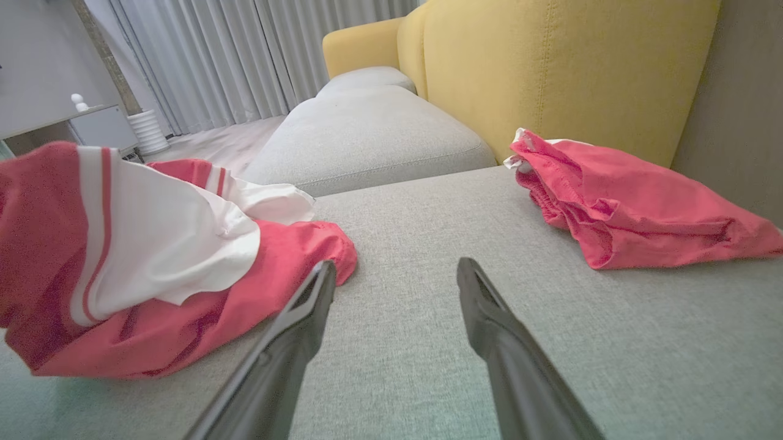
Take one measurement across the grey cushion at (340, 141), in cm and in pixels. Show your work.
Physical size ≈ 50.2 cm
Edge pixels: (255, 157), (458, 121)
Size in pixels = √((458 - 255)² + (157 - 121)²) = 206 px
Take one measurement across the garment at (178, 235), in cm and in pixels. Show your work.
Physical size ≈ 15.0 cm
Edge pixels: (178, 161), (178, 369)
Size in pixels = 369 - 161 = 208 px
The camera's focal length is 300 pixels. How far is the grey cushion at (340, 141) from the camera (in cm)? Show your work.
Depth = focal length × physical size / size in pixels = 300 × 50.2 / 206 = 73.1 cm
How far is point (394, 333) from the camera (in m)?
0.193
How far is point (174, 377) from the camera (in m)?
0.188
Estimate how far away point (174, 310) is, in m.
0.183
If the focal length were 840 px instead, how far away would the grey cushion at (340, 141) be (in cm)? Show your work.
Depth = focal length × physical size / size in pixels = 840 × 50.2 / 206 = 204.7 cm
